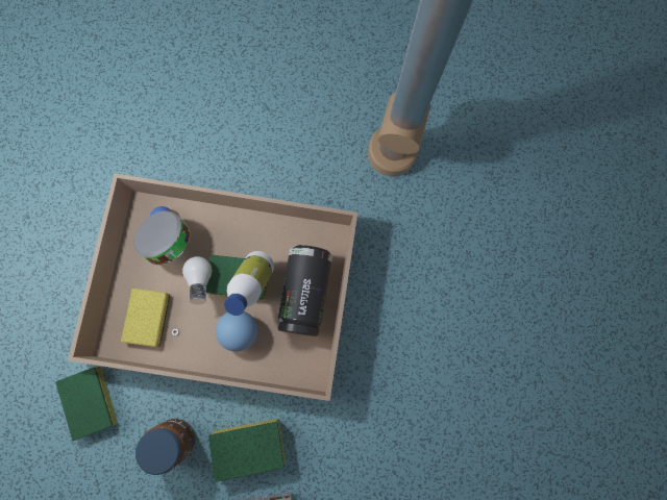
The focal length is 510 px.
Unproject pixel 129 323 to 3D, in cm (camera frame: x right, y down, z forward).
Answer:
(-33.1, 11.9, 82.8)

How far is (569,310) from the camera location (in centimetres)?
89.3

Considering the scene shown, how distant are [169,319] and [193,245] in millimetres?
131

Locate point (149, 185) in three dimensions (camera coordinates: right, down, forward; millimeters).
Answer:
(-305, -106, 843)

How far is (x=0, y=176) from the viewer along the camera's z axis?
0.891 metres

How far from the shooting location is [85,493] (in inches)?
31.63

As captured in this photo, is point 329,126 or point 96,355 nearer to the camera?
point 96,355

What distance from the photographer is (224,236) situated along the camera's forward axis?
886mm

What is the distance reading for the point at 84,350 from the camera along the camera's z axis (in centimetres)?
80.6

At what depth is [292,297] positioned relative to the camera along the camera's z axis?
804 millimetres

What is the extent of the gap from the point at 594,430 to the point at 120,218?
87.7 cm

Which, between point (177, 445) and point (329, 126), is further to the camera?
point (329, 126)

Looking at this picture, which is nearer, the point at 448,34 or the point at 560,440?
the point at 448,34

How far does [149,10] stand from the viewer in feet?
3.161

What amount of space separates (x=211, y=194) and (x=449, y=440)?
566mm

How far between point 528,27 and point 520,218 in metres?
0.386

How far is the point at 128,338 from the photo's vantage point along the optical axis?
0.823 meters
